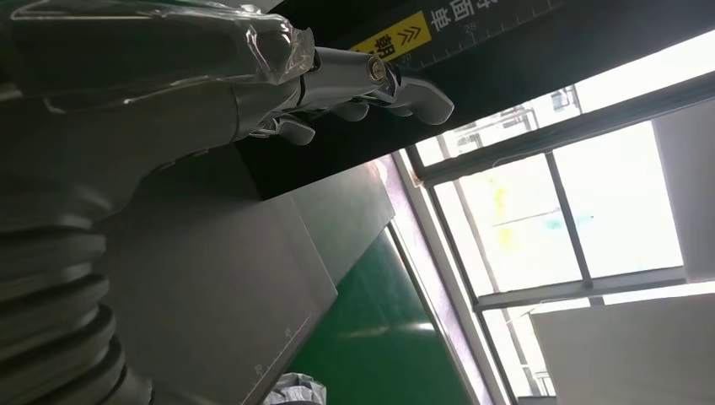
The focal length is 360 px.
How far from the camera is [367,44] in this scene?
10.20 inches
